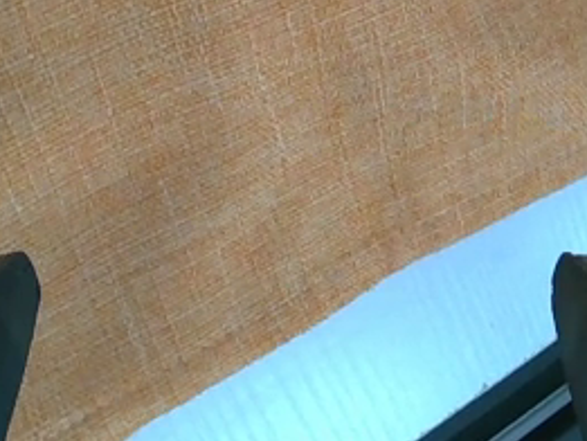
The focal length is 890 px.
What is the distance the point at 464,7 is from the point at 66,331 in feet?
0.499

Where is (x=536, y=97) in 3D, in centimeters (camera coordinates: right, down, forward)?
(7.9, -4.0, 28.3)

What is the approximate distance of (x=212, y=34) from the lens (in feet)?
0.787

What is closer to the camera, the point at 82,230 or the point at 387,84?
the point at 82,230

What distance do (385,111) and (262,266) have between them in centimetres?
6.0

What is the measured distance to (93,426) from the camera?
0.832 feet

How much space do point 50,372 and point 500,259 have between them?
0.159m

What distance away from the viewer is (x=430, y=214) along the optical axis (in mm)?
281

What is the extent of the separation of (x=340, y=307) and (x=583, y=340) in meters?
0.142

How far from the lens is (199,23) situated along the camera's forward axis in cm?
23.8

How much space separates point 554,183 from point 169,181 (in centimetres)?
12.9

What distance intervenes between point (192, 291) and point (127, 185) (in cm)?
3.7

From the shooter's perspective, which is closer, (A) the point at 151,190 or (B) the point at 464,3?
(A) the point at 151,190

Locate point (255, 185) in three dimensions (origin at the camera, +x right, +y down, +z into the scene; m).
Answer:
(-0.011, -0.010, 0.258)

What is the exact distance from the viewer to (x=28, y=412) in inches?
9.71

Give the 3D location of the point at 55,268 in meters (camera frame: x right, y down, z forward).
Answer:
(-0.065, 0.013, 0.241)

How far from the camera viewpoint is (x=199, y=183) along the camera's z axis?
25.1 cm

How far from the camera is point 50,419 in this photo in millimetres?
249

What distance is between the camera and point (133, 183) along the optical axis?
0.245 meters

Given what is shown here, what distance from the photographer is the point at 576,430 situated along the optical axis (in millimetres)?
350
